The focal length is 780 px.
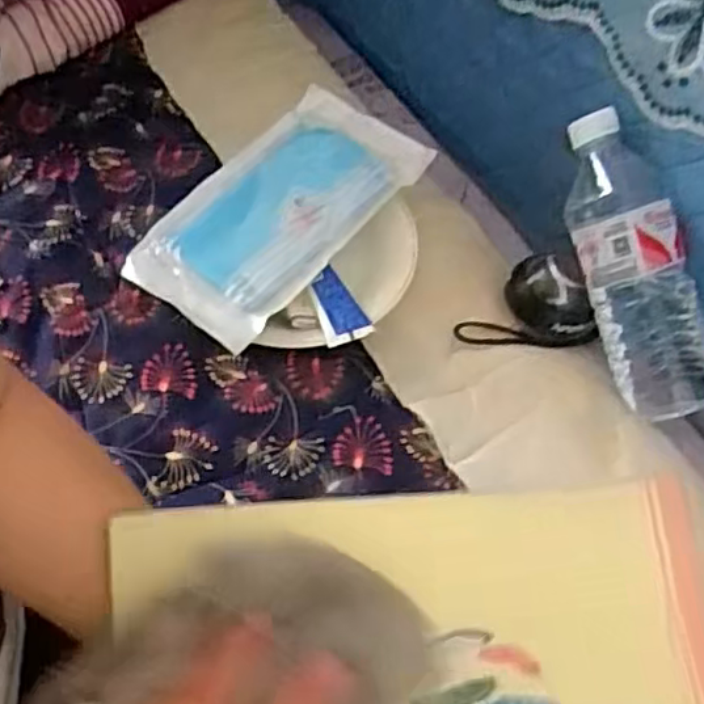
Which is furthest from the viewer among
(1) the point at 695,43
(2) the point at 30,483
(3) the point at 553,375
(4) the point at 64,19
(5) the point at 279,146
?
(4) the point at 64,19

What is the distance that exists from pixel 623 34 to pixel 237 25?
1.399 ft

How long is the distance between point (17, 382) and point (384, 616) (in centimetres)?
20.0

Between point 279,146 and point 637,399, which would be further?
point 279,146

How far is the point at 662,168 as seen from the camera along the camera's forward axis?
0.61m

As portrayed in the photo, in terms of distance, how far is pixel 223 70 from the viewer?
840 mm

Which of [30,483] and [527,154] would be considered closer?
[30,483]

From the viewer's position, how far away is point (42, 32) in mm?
797

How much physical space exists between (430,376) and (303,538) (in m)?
0.31

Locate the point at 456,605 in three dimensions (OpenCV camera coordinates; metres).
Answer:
(0.043, 0.109, 0.328)

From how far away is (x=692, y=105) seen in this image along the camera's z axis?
1.892 feet

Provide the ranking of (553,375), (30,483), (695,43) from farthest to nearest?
1. (553,375)
2. (695,43)
3. (30,483)

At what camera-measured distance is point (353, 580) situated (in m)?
0.32

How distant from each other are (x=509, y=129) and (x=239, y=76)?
0.27 m

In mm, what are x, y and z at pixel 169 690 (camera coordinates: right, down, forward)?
(-66, 122, 261)

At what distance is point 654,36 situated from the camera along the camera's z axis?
1.932ft

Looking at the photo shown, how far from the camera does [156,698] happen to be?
260mm

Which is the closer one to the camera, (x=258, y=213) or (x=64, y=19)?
(x=258, y=213)

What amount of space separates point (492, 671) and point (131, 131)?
24.80 inches

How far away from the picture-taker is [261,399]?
1.967 feet

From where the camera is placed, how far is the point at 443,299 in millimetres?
656

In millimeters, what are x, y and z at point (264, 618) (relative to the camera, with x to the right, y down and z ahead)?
(-35, 105, 291)

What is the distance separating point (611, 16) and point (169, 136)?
383mm
